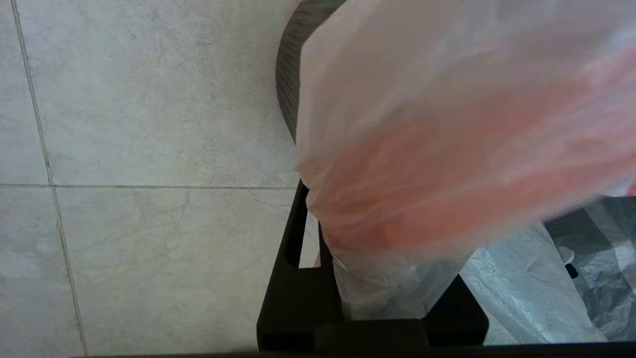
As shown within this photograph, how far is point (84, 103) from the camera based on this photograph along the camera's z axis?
266mm

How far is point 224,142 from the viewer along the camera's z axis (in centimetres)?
31.9

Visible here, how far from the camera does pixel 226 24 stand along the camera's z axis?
0.273 meters

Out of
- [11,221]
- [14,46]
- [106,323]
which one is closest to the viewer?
[14,46]

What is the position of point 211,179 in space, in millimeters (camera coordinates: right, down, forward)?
(-112, -3, 333)

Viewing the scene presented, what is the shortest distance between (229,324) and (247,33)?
1.208ft

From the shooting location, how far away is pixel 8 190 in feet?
0.914

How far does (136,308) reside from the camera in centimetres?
37.8

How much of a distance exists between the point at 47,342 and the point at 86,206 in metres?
0.194

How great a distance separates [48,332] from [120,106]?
0.283 meters

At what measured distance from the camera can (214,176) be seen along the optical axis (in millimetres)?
332

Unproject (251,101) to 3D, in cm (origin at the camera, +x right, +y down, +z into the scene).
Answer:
(-6.5, -7.8, 30.9)

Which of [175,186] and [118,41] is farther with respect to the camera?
[175,186]

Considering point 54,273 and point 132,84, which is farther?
point 54,273

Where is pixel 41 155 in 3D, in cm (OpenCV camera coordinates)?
(-24.1, -2.4, 27.4)

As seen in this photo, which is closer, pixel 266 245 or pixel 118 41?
pixel 118 41

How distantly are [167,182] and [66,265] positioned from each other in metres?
0.140

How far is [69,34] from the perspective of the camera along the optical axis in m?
0.243

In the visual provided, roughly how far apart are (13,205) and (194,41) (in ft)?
0.724

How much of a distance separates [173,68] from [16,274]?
0.263 meters

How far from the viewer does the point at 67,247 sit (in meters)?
0.319

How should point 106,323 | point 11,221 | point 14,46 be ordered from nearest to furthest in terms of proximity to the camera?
point 14,46
point 11,221
point 106,323

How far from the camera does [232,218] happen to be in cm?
36.3
